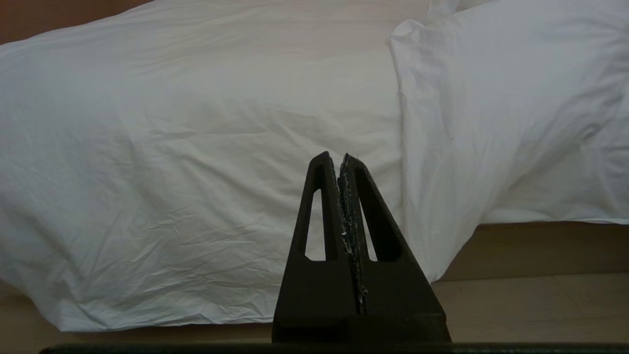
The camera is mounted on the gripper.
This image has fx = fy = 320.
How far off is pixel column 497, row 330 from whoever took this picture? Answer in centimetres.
Looks like 78.5 centimetres.
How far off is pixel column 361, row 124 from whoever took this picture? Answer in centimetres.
Looks like 51.4 centimetres.
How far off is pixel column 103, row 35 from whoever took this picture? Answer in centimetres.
Looks like 72.5 centimetres.
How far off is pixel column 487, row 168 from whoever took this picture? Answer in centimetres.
Looks like 47.1 centimetres.
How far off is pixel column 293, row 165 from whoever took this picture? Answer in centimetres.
Looks like 52.1 centimetres.
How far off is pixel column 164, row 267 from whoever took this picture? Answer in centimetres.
Looks like 55.7 centimetres.
